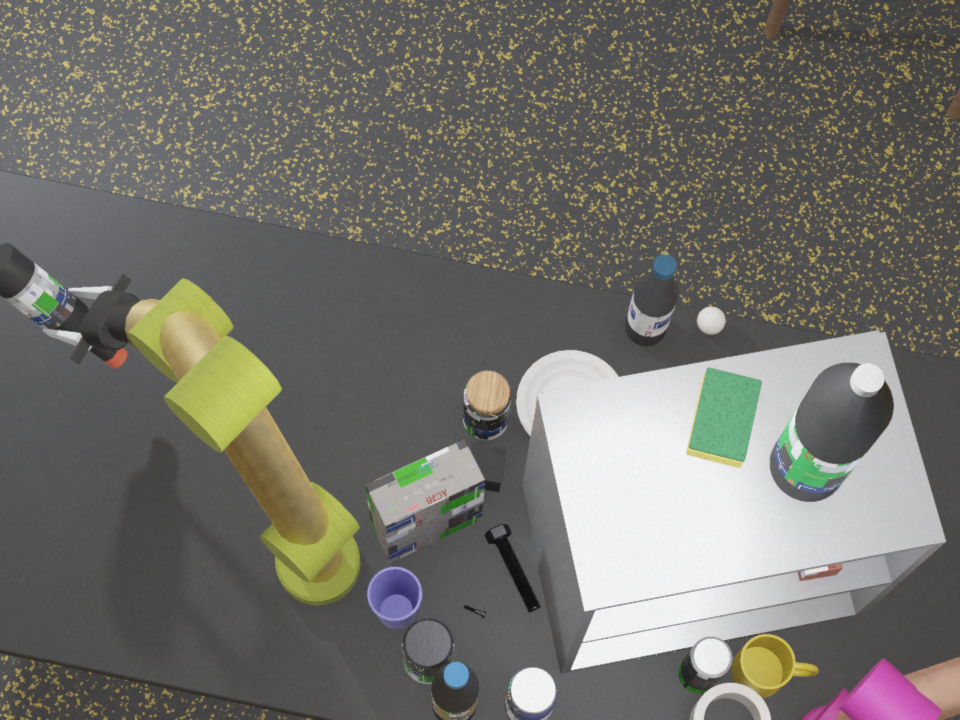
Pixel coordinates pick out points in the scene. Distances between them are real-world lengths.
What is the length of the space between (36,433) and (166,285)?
27.9cm

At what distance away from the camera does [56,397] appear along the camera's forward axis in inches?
98.41

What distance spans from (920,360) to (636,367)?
40.8 cm

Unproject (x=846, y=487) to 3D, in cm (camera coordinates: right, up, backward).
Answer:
(42.1, -14.7, -204.8)

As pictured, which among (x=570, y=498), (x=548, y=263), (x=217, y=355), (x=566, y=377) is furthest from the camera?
(x=548, y=263)

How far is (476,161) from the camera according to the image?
332.3cm

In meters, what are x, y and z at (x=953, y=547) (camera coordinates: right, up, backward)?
(0.653, -0.259, -2.457)

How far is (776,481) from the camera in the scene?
2.041 meters

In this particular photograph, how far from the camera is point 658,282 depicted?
2.360 meters

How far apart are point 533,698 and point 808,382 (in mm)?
533

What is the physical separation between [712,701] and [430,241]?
1185 mm

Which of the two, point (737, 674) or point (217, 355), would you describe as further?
point (737, 674)

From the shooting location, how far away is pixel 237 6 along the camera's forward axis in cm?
342.2

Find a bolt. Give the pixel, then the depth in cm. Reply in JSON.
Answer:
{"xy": [512, 564], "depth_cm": 241.2}

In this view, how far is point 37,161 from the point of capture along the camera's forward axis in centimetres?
330.3

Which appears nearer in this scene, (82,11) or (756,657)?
(756,657)

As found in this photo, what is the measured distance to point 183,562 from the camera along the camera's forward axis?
2425 mm

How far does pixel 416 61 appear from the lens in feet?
11.125

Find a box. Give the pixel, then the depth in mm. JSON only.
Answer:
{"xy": [426, 500], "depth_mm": 2253}
